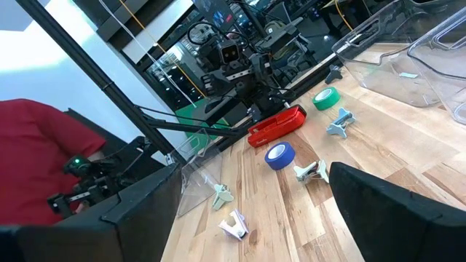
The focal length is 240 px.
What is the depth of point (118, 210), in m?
0.06
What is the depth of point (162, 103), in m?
3.62
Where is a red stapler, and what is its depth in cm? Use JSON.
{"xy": [280, 124], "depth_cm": 59.2}
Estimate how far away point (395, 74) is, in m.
0.36
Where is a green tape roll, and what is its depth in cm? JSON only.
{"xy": [325, 99], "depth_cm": 55.1}
